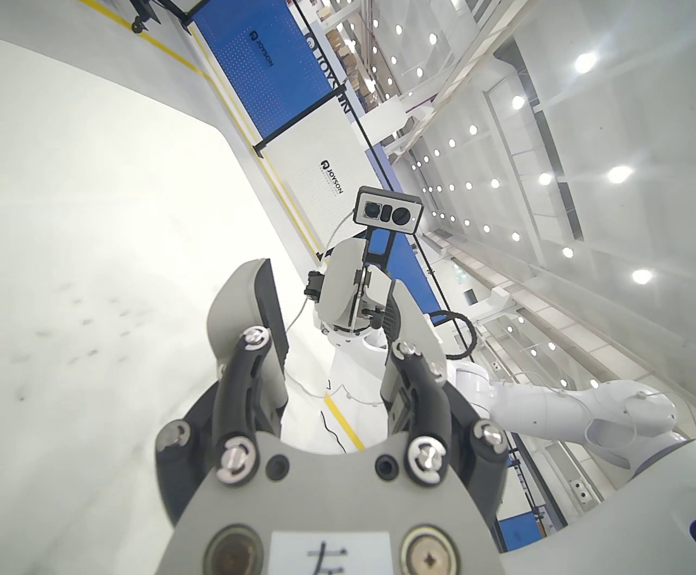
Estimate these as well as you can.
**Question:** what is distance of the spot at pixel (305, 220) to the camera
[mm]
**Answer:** Somewhere near 2999 millimeters.

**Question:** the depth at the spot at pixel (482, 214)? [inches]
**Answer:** About 239.7 inches.

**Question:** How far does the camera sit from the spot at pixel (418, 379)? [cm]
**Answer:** Somewhere near 7.9 centimeters.

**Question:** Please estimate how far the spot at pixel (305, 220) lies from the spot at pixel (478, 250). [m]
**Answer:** Somewhere around 5.295 meters.

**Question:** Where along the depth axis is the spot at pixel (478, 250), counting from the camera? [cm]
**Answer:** It's 653.8 centimeters away.

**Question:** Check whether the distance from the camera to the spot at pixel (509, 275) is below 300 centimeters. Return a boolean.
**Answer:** false

